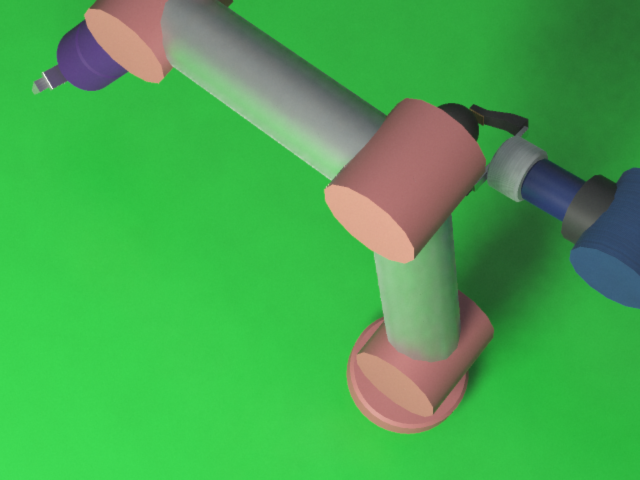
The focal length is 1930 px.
<question>Which is nearer to us in this shot, pixel 191,31 or pixel 550,225? Reply in plain English.</question>
<answer>It's pixel 191,31.</answer>
<question>Checking: how far is pixel 389,357 from my camera right now? I need it in feet. Reply in plain English.</question>
<answer>Approximately 6.7ft.</answer>
<question>Depth order question: does pixel 378,105 come after pixel 619,186 going away from the camera?</question>
<answer>yes</answer>
<question>In this picture, how far from the camera is pixel 530,321? I need it in feet. Reply in plain English.</question>
<answer>I'd say 7.5ft.</answer>
<question>Find the real distance, not the image one, between pixel 530,321 and pixel 191,31. I need it in feet. Reply in plain English.</question>
<answer>Approximately 2.0ft.</answer>
<question>Pixel 434,413 is how far from the camera? I need it in feet. Reply in plain English.</question>
<answer>7.2ft, roughly.</answer>
